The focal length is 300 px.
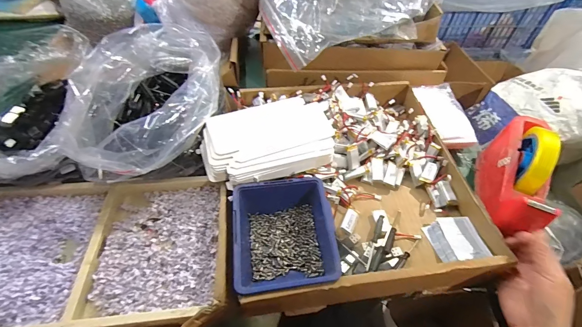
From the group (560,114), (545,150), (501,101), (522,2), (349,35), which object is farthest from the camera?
(522,2)

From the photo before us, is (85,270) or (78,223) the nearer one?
(85,270)

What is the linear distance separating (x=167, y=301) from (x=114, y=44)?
355 millimetres

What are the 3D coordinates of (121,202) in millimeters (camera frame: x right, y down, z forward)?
(-244, 57, 452)

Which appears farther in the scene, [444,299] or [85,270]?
[444,299]

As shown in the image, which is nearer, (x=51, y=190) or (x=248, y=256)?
(x=248, y=256)

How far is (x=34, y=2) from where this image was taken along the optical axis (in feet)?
2.84

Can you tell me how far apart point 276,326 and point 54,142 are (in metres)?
0.89

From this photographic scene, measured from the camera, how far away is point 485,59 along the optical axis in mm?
1420

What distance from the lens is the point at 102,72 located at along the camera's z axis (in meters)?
0.44

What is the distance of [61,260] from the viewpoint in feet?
1.32

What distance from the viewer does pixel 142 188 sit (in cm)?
46.1

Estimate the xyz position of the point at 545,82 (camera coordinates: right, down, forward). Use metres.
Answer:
(0.918, -0.294, 1.001)

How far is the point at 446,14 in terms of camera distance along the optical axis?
1.25 m

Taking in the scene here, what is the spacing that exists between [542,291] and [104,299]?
50.2 centimetres

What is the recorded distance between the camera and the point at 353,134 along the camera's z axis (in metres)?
0.50

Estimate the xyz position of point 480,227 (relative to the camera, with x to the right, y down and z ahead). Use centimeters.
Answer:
(27.1, 9.1, 40.9)

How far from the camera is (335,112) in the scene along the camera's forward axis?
19.84 inches

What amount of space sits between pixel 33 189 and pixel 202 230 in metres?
0.25

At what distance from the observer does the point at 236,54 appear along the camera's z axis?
626 millimetres

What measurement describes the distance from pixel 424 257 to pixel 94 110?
0.50 metres

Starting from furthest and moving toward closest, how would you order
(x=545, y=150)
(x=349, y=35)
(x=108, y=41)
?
(x=349, y=35) → (x=108, y=41) → (x=545, y=150)

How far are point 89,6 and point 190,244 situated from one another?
0.57 metres
